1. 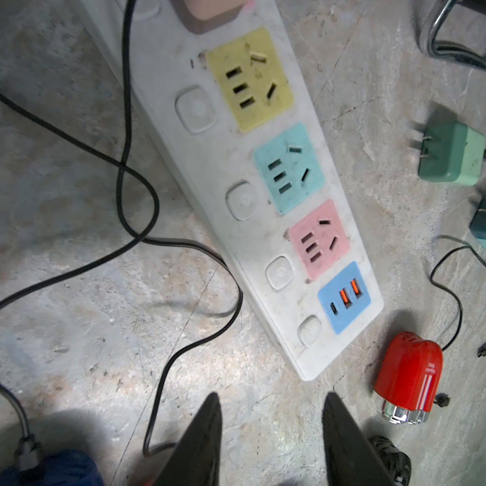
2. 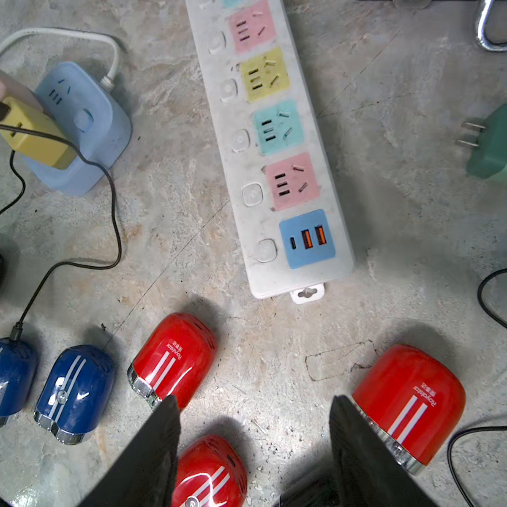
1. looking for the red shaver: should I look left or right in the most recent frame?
Left.
